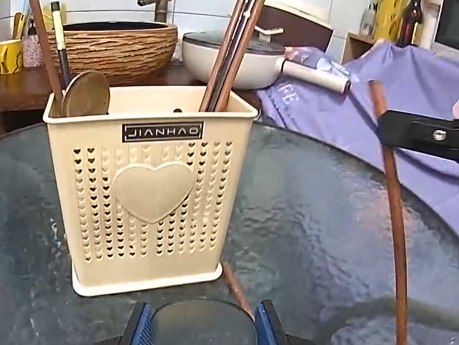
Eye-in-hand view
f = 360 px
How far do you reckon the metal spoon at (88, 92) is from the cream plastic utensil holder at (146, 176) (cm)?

Approximately 7.7 cm.

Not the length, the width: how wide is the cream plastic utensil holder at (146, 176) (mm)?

Approximately 131 mm.

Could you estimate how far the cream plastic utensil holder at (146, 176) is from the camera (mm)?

The camera is 239 mm from the cream plastic utensil holder at (146, 176).

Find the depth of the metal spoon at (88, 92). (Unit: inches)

Around 9.4 in.

